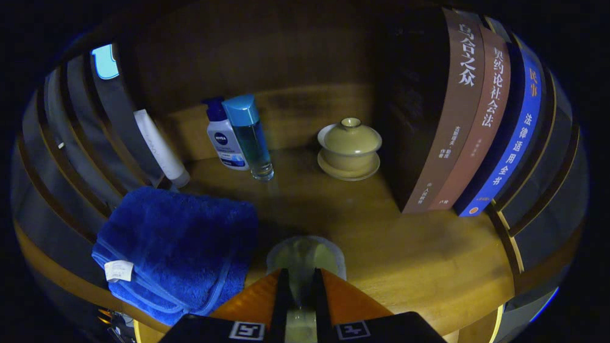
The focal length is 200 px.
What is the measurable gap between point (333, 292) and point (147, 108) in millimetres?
405

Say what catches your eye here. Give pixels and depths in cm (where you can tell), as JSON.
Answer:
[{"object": "smooth wooden countertop", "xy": [425, 257], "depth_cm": 16.9}, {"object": "plush folded blue towel", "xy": [175, 251], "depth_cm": 13.9}, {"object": "small round pale glazed cup", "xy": [305, 256]}]

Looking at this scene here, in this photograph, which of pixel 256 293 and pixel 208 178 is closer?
pixel 256 293

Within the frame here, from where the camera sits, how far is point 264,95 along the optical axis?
270 mm

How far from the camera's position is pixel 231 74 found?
0.793 feet

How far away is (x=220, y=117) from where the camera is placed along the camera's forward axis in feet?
0.789

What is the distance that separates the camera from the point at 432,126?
0.455 feet

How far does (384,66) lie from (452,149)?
0.498 feet

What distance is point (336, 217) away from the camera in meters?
0.227

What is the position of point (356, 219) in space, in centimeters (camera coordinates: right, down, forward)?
(6.1, 6.3, 22.2)

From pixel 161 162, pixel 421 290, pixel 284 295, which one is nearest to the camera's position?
pixel 284 295

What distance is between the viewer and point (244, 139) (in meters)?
0.234

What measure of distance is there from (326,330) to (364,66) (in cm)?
31.1

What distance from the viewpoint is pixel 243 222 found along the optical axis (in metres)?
0.187

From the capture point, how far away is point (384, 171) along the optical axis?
275 mm

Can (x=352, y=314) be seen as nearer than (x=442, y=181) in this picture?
Yes

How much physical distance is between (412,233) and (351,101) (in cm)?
22.2

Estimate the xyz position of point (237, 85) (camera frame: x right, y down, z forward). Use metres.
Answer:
(-0.097, -0.147, 0.256)
